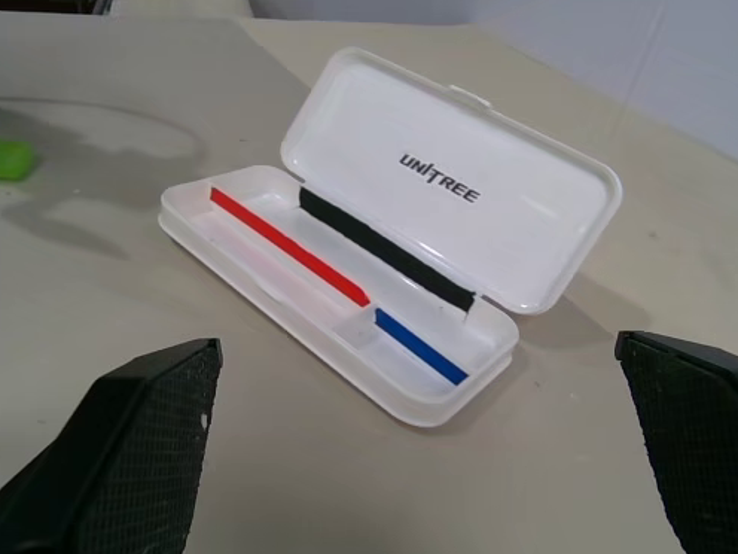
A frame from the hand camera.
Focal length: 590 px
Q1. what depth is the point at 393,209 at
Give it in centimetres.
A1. 34.2

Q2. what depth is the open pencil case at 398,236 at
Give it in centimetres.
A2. 33.6

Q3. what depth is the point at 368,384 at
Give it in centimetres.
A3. 26.1

